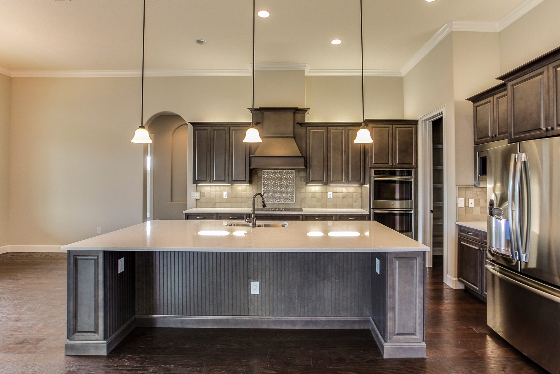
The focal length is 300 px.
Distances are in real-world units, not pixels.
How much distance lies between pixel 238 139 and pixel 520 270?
412 centimetres

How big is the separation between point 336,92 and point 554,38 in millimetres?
3058

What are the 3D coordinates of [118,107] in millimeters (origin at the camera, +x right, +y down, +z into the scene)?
(-2991, -1471, 5562)

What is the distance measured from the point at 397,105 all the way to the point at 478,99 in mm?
2054

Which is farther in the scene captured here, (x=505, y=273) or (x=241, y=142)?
(x=241, y=142)

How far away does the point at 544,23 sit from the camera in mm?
3176

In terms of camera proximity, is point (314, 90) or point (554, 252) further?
point (314, 90)

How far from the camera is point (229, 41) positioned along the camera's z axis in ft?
14.4

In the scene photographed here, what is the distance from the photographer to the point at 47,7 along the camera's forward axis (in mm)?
3564

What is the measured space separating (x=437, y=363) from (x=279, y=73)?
4.68 metres

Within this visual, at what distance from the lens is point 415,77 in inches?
197

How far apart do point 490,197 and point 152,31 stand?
4.47m

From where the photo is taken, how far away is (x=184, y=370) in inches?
82.8

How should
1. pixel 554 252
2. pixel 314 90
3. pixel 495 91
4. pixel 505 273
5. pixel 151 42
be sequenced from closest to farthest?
1. pixel 554 252
2. pixel 505 273
3. pixel 495 91
4. pixel 151 42
5. pixel 314 90

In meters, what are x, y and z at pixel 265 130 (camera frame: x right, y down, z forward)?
(-0.25, -0.97, 5.11)

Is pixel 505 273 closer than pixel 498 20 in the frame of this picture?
Yes

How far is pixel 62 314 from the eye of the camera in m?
3.00

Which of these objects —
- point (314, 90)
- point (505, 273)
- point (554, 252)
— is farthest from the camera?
point (314, 90)

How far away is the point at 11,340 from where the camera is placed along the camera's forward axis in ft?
8.20

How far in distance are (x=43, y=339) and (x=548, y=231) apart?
3984mm

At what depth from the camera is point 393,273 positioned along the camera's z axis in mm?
2248

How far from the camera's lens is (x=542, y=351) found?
2043 mm

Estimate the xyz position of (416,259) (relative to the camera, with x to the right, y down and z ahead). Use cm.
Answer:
(102, 54, 225)
